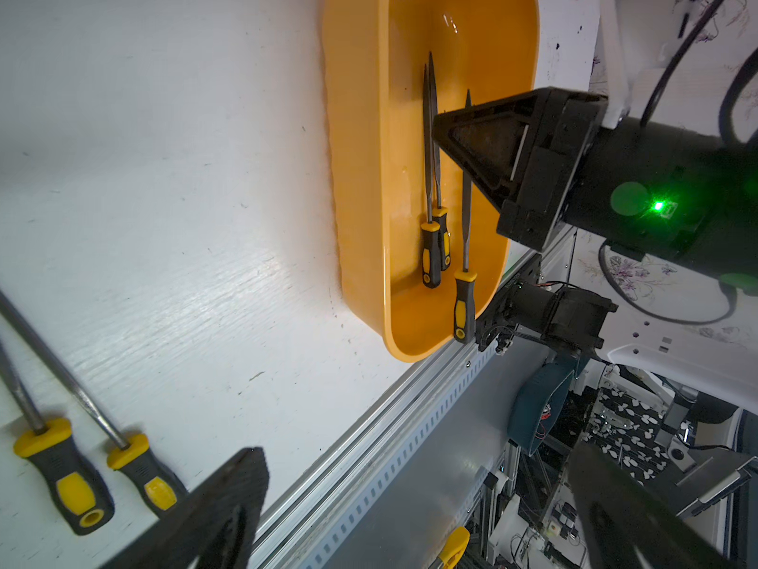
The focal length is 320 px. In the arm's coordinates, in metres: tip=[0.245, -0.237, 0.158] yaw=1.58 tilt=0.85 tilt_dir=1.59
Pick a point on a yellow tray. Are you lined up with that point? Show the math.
Yellow tray: pixel (480, 36)
Where the gripper would land if lowered vertically: (225, 293)
Error right in the image ≈ 0.215 m
Error up in the image ≈ 0.137 m
Image right, in the arm's axes = (cos(yaw), sin(yaw)) = (cos(1.58), sin(1.58)) = (-0.009, 1.000)
Image up, in the arm's axes = (-sin(yaw), cos(yaw)) = (-1.000, -0.009)
Move = error right × image right + error up × image up = 0.215 × (-0.009, 1.000) + 0.137 × (-1.000, -0.009) = (-0.139, 0.214) m
New position = tip + move = (0.245, -0.237) + (-0.139, 0.214) = (0.106, -0.023) m
Length of the move = √((-0.139)² + 0.214²) = 0.255 m
Lined up (within 0.02 m)? 0.255 ≥ 0.02, so no
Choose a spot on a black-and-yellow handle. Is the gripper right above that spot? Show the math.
Black-and-yellow handle: pixel (79, 492)
Where the gripper would land if lowered vertically: (225, 293)
Error right in the image ≈ -0.085 m
Error up in the image ≈ -0.062 m
Image right, in the arm's axes = (cos(yaw), sin(yaw)) = (cos(1.58), sin(1.58)) = (-0.009, 1.000)
Image up, in the arm's axes = (-sin(yaw), cos(yaw)) = (-1.000, -0.009)
Move = error right × image right + error up × image up = -0.085 × (-0.009, 1.000) + (-0.062) × (-1.000, -0.009) = (0.063, -0.084) m
New position = tip + move = (0.245, -0.237) + (0.063, -0.084) = (0.308, -0.321) m
Length of the move = √(0.063² + (-0.084)²) = 0.105 m
Lined up (within 0.02 m)? 0.105 ≥ 0.02, so no
